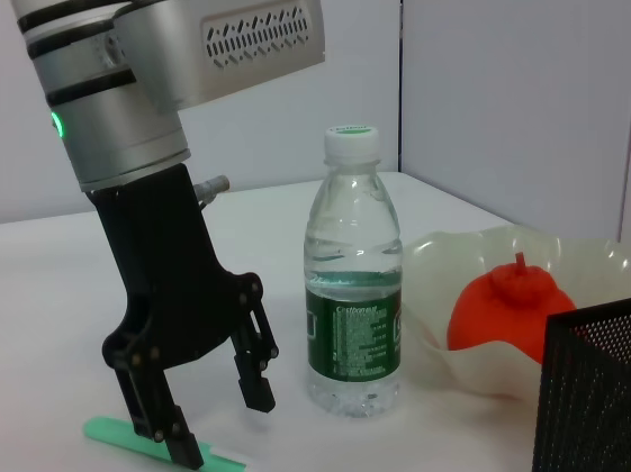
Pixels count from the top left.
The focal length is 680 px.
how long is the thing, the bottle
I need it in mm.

177

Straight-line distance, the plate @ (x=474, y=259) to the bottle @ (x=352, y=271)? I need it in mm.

201

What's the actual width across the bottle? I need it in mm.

58

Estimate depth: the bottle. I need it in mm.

393

